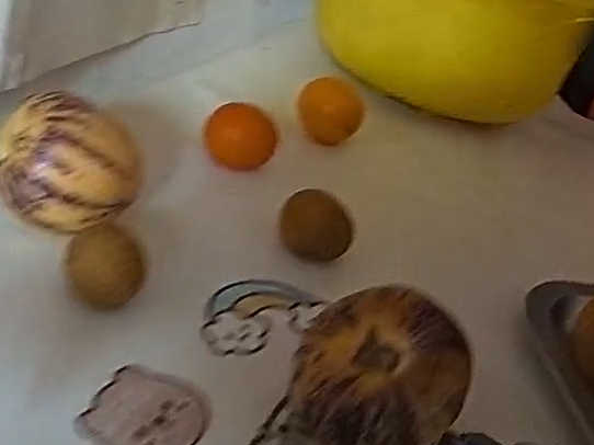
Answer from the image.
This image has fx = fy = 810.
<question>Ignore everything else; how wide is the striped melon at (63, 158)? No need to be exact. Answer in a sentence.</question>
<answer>The striped melon at (63, 158) is approximately 0.05 m in width.</answer>
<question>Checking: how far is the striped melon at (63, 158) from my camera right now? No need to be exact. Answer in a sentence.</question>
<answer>The camera is separated from the striped melon at (63, 158) by 0.27 m.</answer>
